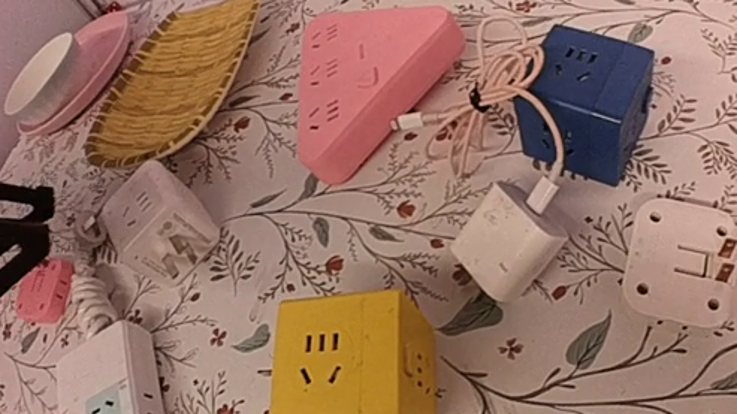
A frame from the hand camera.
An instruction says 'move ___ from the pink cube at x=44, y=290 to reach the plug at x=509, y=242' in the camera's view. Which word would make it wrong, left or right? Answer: left
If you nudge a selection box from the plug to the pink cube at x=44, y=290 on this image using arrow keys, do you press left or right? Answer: left
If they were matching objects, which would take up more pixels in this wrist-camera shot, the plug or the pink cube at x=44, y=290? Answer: the plug
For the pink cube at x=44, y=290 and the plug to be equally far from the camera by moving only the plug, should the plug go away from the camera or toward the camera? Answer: away from the camera
